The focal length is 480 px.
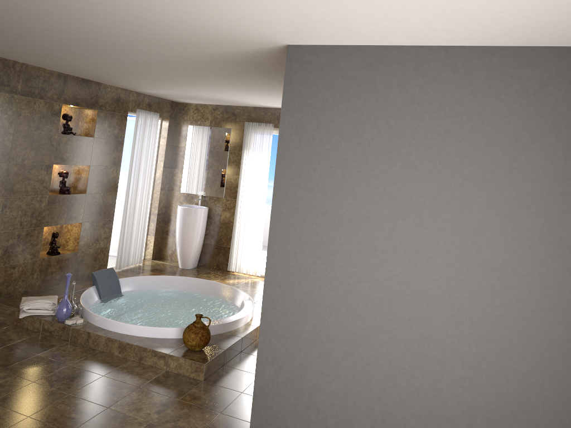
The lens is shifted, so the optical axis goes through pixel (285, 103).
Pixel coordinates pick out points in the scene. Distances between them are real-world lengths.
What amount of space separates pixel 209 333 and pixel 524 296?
2561mm

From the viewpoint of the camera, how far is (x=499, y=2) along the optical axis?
6.72 ft

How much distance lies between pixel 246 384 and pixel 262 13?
2903 mm

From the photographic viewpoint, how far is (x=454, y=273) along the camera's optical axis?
263cm

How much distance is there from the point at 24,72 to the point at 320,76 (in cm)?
369

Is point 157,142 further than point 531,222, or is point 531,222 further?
point 157,142

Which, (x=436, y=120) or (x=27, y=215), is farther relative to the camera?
(x=27, y=215)

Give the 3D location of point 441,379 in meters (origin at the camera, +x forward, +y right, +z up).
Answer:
(2.58, 0.83, -1.48)

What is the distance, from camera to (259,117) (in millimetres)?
7368

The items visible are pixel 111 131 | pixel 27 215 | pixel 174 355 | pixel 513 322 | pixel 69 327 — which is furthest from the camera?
pixel 111 131

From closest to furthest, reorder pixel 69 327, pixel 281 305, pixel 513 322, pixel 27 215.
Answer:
pixel 513 322, pixel 281 305, pixel 69 327, pixel 27 215

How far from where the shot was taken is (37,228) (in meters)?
5.43

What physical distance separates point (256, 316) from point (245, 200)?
94.7 inches

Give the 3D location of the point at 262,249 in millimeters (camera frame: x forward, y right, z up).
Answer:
(9280, -435, -2827)

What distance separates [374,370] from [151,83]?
13.6ft

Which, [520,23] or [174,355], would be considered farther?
[174,355]

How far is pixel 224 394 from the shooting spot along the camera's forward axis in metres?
3.53

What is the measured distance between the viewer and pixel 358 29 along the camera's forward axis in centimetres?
267

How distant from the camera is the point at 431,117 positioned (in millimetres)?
2789

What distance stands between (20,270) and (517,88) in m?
5.26

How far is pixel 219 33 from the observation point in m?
3.04

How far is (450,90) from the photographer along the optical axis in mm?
2773

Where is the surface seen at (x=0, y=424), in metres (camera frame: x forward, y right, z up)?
(2.91, -1.72, -1.94)
